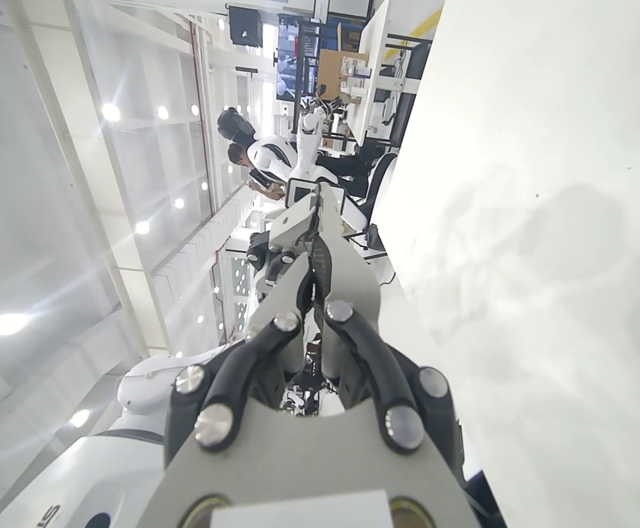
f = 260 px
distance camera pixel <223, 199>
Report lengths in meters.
About 5.99 metres.
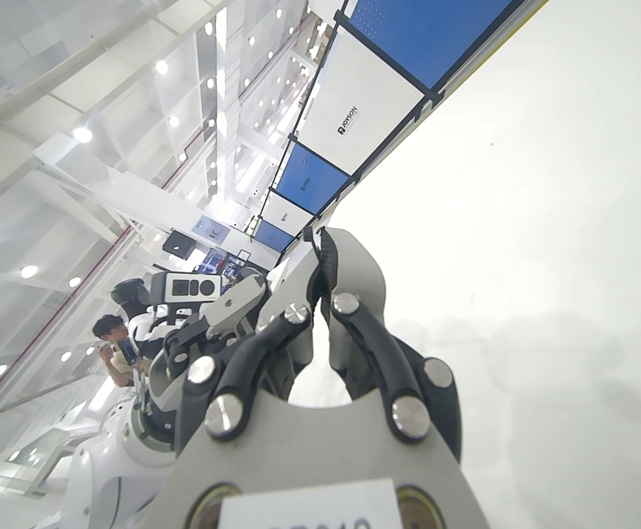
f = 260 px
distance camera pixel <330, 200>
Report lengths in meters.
About 4.09 metres.
